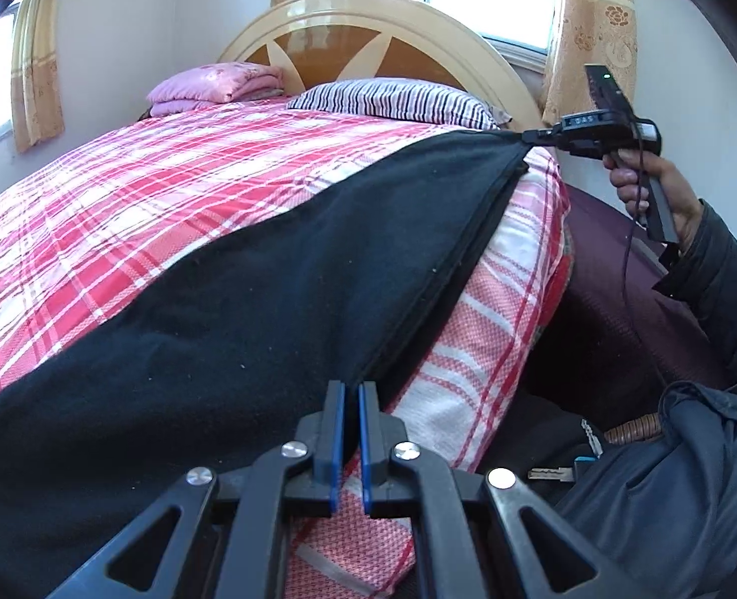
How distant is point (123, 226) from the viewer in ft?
0.755

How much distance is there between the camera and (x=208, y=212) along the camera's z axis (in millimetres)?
240

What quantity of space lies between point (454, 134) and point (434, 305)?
300 millimetres

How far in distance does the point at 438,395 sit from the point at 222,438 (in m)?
0.106

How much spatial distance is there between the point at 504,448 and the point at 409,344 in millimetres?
104

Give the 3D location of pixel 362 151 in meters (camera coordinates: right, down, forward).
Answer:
(-0.005, -0.187, 0.356)

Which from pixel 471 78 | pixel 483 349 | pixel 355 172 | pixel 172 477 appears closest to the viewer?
pixel 172 477

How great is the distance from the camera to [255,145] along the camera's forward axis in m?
0.456

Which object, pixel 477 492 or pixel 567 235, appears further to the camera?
pixel 567 235

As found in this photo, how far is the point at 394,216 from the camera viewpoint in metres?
0.221

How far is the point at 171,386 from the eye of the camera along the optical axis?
11.6 centimetres

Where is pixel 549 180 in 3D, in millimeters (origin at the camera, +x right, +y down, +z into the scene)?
(238, -156, 330)

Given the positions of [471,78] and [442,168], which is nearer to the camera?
[442,168]

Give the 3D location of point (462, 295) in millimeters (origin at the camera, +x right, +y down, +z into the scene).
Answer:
(60, -3, 189)

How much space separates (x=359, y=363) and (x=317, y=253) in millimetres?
80

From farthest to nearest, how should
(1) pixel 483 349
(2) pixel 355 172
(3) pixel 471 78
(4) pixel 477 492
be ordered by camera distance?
(3) pixel 471 78 → (2) pixel 355 172 → (1) pixel 483 349 → (4) pixel 477 492

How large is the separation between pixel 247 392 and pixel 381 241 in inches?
5.04

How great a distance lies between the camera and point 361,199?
23.3cm

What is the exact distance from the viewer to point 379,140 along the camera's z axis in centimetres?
42.2

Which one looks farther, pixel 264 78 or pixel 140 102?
pixel 140 102

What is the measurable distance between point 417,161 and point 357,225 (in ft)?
0.430

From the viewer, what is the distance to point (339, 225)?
0.682ft

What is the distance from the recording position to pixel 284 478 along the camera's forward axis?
0.209 ft
